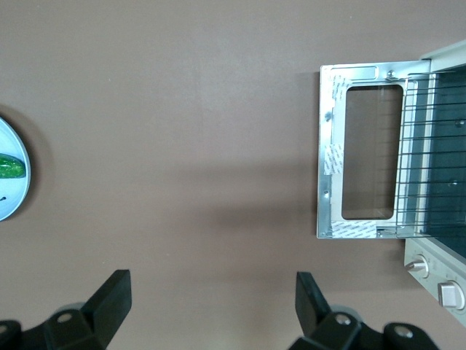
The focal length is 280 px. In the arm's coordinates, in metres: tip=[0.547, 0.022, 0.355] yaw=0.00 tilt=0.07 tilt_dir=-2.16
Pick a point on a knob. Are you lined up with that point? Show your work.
Knob: at (450, 292)
Where the gripper would land: (239, 168)
Gap right in the image: about 0.284 m
Gap up in the image: about -0.146 m
Image right, in the arm's axes = (cos(yaw), sin(yaw)) = (cos(0.00), sin(0.00)) = (1.000, 0.000)
Image up, in the arm's axes = (-sin(yaw), cos(yaw)) = (0.000, 1.000)
Move = gap right * image right + gap up * image up = 0.284 * (1.000, 0.000) + (-0.146) * (0.000, 1.000) = (0.284, -0.146) m
New position = tip + move = (0.547, 0.022) + (0.284, -0.146) = (0.831, -0.124) m
Length of the move = sqrt(0.284^2 + (-0.146)^2) = 0.319 m
Lined up (within 0.02 m)? 0.319 >= 0.02, so no
